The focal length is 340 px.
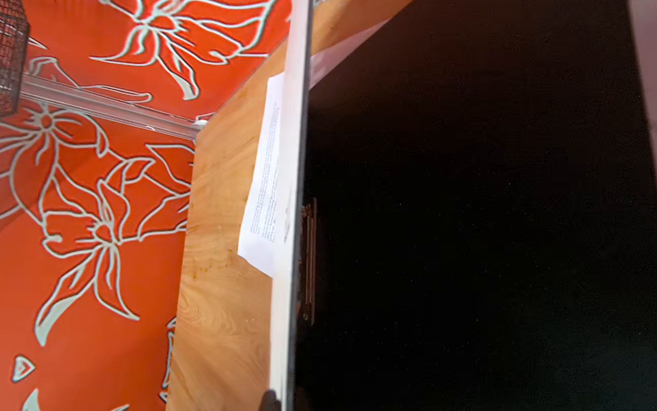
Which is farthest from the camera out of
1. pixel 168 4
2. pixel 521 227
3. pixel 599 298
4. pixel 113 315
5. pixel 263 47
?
pixel 113 315

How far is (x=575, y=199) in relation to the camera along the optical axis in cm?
14.6

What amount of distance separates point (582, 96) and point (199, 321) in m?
0.531

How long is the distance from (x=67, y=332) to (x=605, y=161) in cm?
79.4

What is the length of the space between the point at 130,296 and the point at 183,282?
127 millimetres

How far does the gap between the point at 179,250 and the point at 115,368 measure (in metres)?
0.255

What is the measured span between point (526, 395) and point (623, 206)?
7.8 centimetres

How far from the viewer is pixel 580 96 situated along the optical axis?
0.151 metres

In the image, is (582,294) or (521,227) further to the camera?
(521,227)

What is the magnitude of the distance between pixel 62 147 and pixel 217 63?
1.248ft

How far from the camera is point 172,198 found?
725 millimetres

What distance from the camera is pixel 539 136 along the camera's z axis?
0.528 feet

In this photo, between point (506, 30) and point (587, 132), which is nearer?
point (587, 132)

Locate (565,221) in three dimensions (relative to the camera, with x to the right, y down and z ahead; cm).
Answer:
(9.3, 0.6, 14.8)

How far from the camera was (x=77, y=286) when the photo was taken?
0.604m

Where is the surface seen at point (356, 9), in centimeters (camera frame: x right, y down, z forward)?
(2.1, -15.3, 29.1)

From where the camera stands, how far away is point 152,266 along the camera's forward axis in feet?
2.255

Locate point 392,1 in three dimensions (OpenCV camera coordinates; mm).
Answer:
(44, -137, 254)

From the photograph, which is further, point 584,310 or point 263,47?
point 263,47

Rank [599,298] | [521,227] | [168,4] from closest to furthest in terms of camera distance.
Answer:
[599,298] → [521,227] → [168,4]

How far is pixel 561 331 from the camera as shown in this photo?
0.142 metres

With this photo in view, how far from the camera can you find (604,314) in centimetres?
13.4

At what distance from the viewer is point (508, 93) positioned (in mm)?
174
